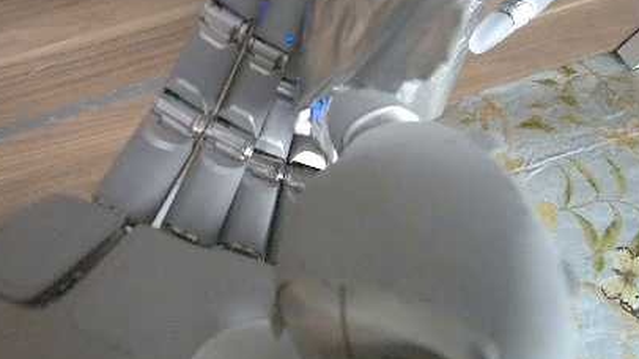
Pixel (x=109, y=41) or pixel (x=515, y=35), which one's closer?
pixel (x=109, y=41)
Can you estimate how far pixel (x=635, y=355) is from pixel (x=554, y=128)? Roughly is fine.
306 mm
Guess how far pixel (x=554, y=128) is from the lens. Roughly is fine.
633 mm
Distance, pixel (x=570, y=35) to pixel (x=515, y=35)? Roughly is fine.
125 mm
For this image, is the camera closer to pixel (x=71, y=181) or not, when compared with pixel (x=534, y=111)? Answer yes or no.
yes
